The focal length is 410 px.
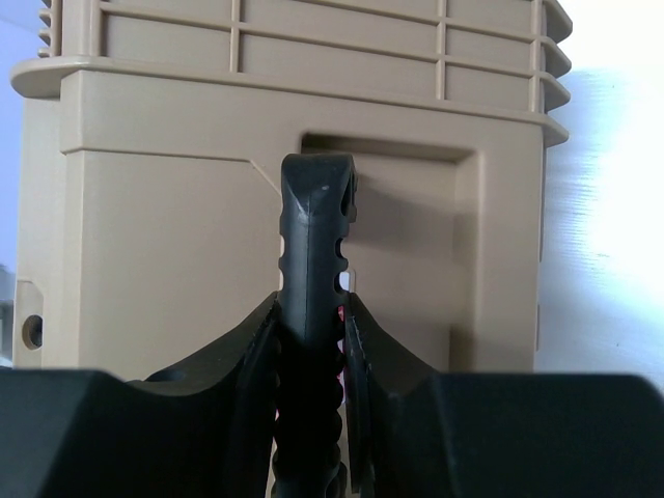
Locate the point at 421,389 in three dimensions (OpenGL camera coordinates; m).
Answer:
(0.009, -0.013, -0.039)

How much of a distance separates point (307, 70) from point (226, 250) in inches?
3.07

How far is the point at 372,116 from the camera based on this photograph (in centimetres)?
16.6

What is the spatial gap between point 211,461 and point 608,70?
43.7 cm

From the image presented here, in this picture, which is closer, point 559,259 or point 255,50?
point 255,50

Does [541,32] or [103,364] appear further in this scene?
[541,32]

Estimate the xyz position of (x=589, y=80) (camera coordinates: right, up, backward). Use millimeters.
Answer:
(231, 157, -360)

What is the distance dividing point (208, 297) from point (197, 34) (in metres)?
0.101

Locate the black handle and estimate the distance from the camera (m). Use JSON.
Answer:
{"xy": [315, 208], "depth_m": 0.110}

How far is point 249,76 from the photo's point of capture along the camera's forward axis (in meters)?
0.154

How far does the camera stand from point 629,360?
34.3cm

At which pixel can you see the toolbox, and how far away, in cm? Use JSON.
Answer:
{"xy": [166, 239], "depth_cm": 15.3}

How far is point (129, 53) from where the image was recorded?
152mm

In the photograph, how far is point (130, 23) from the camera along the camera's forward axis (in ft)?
0.500

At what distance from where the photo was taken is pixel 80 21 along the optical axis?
149 millimetres

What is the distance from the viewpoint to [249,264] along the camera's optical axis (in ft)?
0.521

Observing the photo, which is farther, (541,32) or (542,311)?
(542,311)

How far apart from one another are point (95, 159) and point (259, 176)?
0.061 m

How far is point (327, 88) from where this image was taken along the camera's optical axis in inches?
6.25
